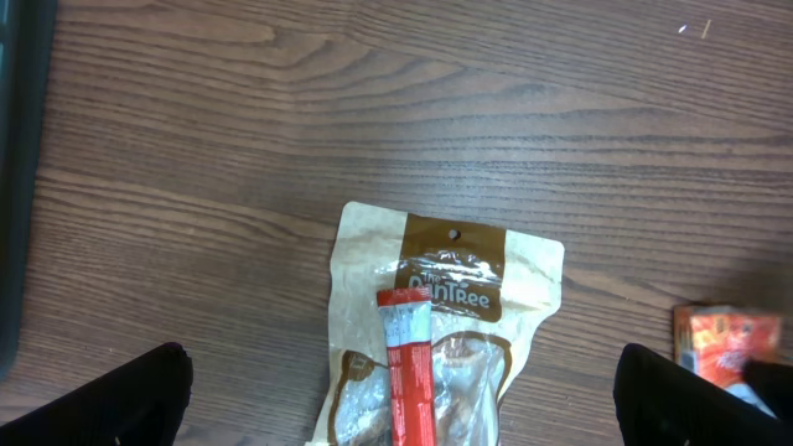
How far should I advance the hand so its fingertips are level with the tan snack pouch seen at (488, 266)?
15.7 centimeters
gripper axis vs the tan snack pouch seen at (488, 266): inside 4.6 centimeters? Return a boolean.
False
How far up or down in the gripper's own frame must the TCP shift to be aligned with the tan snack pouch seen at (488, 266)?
7.1 centimeters down
